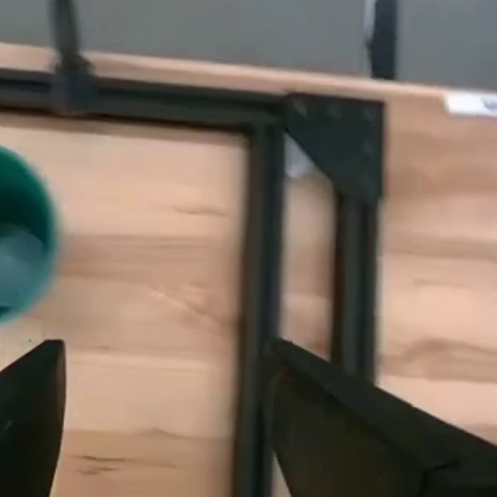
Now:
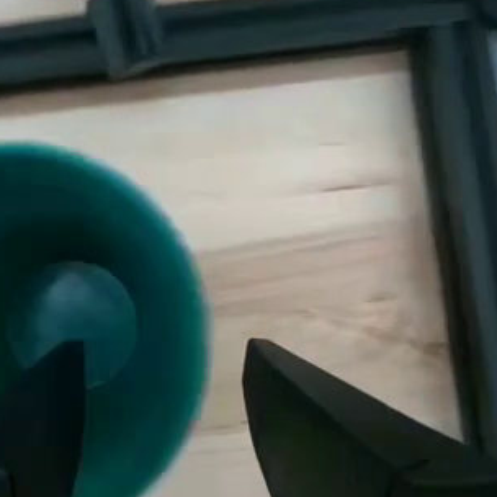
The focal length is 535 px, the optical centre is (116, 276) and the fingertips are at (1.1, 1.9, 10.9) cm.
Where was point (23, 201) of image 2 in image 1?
out of view
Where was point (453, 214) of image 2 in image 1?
[249, 240]
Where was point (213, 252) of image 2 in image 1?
[107, 236]
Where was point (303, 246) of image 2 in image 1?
[161, 243]
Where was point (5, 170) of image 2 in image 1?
out of view
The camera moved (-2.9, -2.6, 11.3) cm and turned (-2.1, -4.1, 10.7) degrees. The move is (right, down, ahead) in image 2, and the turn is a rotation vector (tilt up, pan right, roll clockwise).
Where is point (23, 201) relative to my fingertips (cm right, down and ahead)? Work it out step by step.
Match in image 1: out of view, so can't triangulate
Depth ~ 14.2 cm
Right of the camera = (x - centre x) * depth / focal length = (23 - 116) * 14.2 / 535 = -2.5 cm
Down from the camera = (y - centre y) * depth / focal length = (201 - 276) * 14.2 / 535 = -2.0 cm
Offset = (right, down, depth) - fingertips = (-2.5, -2.0, 14.2) - (1.1, 1.9, 10.9) = (-3.6, -3.9, 3.3) cm
Between the fingers? no
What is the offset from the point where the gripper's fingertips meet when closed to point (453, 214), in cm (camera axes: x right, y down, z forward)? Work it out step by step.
Match in image 1: (249, 240)
Lens distortion: small
Without the rotation = (249, 240) rotated by (2.1, 4.1, -10.7) degrees = (280, 191)
Parallax in x = 280 - 453 = -173 px
Pixels from centre = 280 - 116 = 164 px
Depth = (focal length * move right - pixels from centre * move ahead) / parallax = (535 * (-2.9) - 164 * 11.3) / (-173) = (-1551.5 - 1853.2) / (-173) = -3404.7 / (-173) = 19.7 cm
Right of the camera ~ 12.6 cm
Down from the camera ~ -2.3 cm
Offset = (right, down, depth) - fingertips = (12.6, -2.3, 19.7) - (1.1, 1.9, 10.9) = (11.5, -4.2, 8.8) cm
Between the fingers? no
